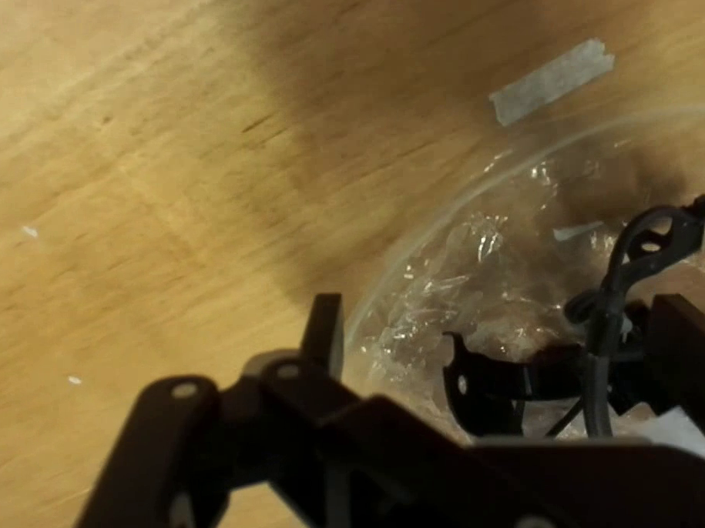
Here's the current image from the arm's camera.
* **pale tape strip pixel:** (551, 81)
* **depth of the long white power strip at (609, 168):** no long white power strip in view
